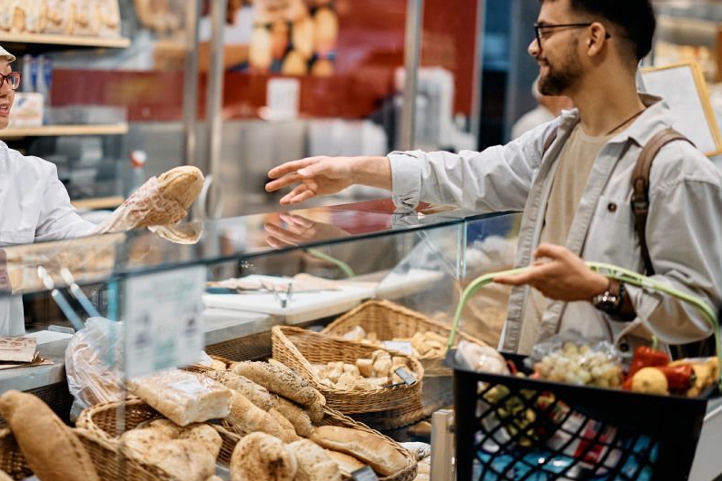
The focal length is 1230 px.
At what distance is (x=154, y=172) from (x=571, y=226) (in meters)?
4.74

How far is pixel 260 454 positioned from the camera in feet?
8.37

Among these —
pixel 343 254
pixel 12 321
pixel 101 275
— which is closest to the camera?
pixel 101 275

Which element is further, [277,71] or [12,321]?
[277,71]

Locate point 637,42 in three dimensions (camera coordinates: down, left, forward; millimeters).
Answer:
(-407, -564, 2560)

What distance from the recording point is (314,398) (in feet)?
10.0

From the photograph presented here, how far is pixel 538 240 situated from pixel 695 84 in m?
2.48

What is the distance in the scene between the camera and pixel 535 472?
2160mm

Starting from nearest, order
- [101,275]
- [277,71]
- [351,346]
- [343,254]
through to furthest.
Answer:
[101,275]
[343,254]
[351,346]
[277,71]

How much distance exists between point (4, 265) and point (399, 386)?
146cm

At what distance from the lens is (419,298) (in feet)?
11.9

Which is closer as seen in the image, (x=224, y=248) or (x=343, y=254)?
(x=224, y=248)

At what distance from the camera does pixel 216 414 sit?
2.69 metres

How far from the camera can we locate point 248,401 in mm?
2838

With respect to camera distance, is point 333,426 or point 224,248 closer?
point 224,248

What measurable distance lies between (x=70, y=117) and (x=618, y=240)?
440 centimetres

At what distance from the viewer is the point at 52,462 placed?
2.20 metres

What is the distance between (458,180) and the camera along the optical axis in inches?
116

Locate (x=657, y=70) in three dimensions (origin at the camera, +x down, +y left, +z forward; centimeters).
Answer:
(-68, -117, 496)

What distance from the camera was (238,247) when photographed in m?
2.26

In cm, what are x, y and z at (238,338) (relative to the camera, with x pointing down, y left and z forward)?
(26, 32, 325)

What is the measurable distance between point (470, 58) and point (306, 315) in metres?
8.28

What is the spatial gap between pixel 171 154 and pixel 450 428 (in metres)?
4.40
